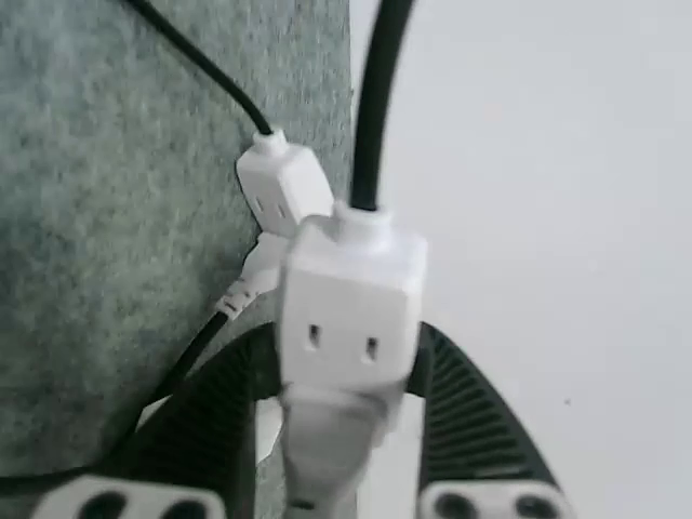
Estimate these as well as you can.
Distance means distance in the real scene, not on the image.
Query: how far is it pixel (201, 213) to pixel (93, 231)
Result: 4.1 centimeters
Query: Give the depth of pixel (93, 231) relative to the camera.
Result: 13.2 centimeters
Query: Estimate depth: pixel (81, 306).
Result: 13.2 centimeters
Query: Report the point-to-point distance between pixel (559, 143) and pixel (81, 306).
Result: 20.4 centimeters
